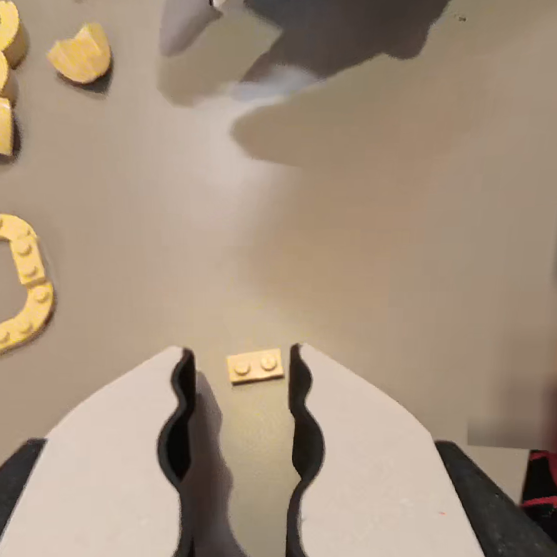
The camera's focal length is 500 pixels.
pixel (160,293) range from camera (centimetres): 16.2
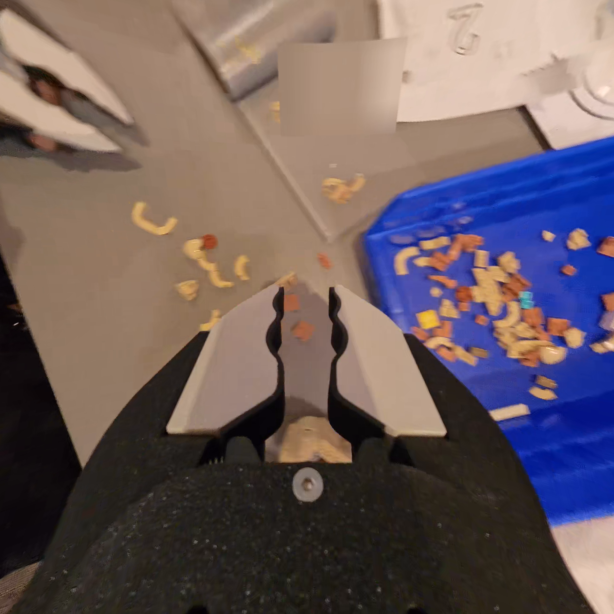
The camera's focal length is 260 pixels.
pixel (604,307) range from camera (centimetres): 24.9
